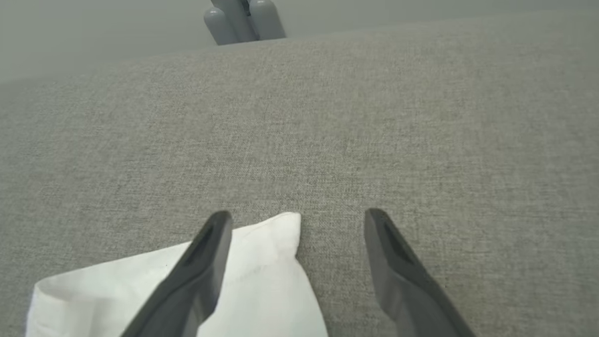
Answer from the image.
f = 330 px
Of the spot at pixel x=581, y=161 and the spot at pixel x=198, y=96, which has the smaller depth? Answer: The spot at pixel x=581, y=161.
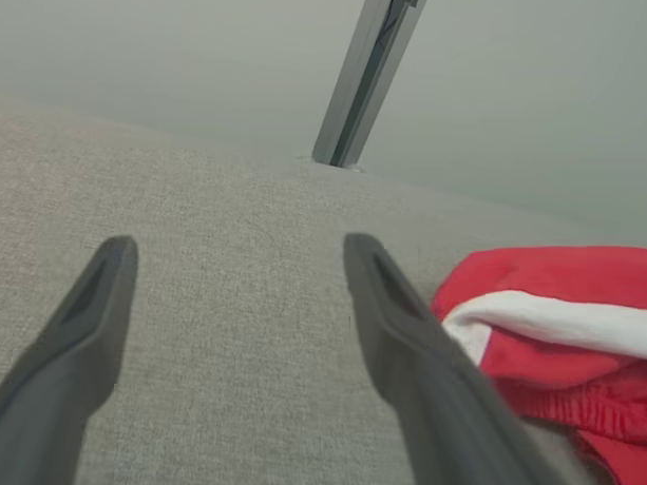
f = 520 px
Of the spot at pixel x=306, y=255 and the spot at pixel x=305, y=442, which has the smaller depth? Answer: The spot at pixel x=305, y=442.
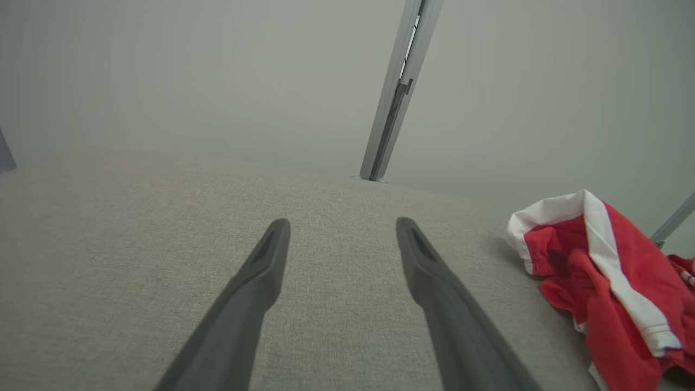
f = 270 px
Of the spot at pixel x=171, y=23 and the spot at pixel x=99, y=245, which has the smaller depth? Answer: The spot at pixel x=99, y=245.
